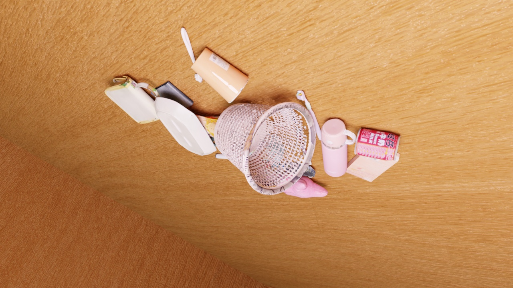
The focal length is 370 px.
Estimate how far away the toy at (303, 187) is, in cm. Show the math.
Opposite edges: (283, 191), (327, 191)
Real size across the view ≈ 14.6 cm
Size in the image = 327 - 283 = 44 px
Distance from the camera = focal length · real size / size in the image = 370 · 14.6 / 44 = 122.8 cm
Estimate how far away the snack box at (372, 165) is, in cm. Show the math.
Opposite edges: (348, 162), (398, 160)
Real size across the view ≈ 13.6 cm
Size in the image = √((398 - 348)² + (162 - 160)²) = 50 px
Distance from the camera = focal length · real size / size in the image = 370 · 13.6 / 50 = 100.6 cm
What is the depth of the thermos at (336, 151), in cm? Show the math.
Opposite edges: (339, 119), (335, 177)
Real size across the view ≈ 15.1 cm
Size in the image = √((339 - 335)² + (177 - 119)²) = 58 px
Distance from the camera = focal length · real size / size in the image = 370 · 15.1 / 58 = 96.3 cm
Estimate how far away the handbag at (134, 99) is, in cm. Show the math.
Opposite edges: (112, 79), (158, 119)
Real size across the view ≈ 18.6 cm
Size in the image = √((158 - 112)² + (119 - 79)²) = 61 px
Distance from the camera = focal length · real size / size in the image = 370 · 18.6 / 61 = 112.8 cm
